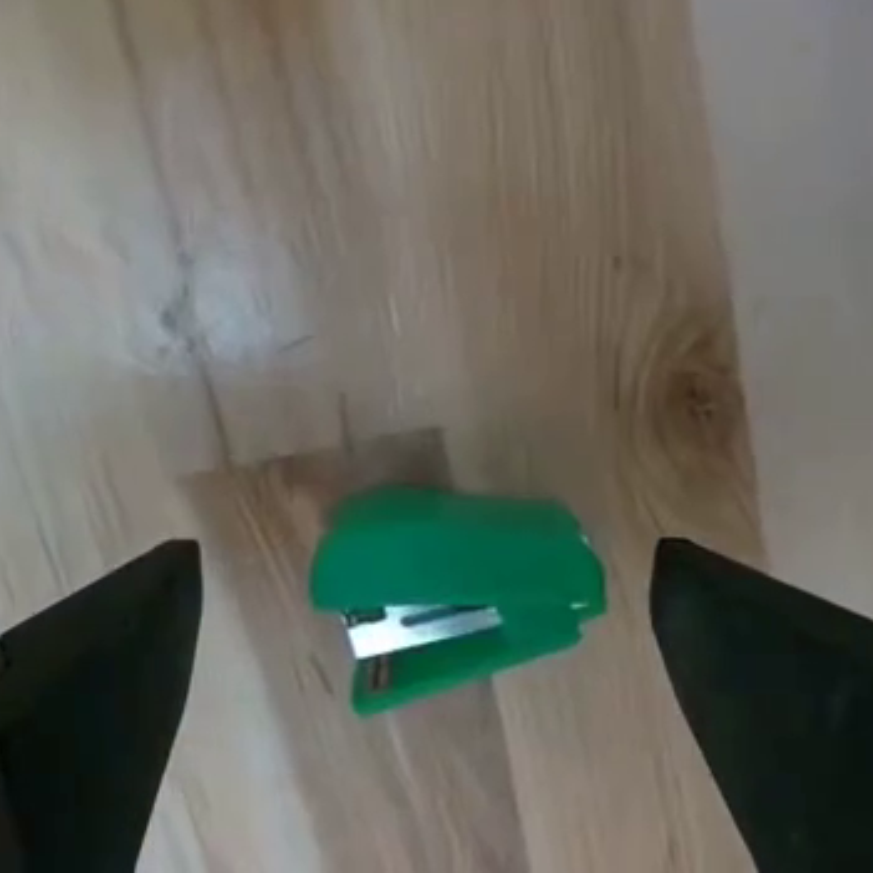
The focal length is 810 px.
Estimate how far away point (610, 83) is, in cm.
10.9
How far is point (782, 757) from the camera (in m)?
0.080
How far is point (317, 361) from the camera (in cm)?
11.9
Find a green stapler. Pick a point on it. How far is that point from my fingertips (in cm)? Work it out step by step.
Where the fingertips would meet: at (433, 573), depth ≈ 11.0 cm
Green stapler: at (456, 575), depth ≈ 10.5 cm
Ahead = object depth - fingertip depth = 10.5 - 11.0 = -0.5 cm
Right of the fingertips ≈ 0.3 cm
Down from the fingertips ≈ 0.0 cm
Straight-line distance = √(ahead² + right² + down²) = √((-0.5)² + 0.3² + 0.0²) = 0.6 cm
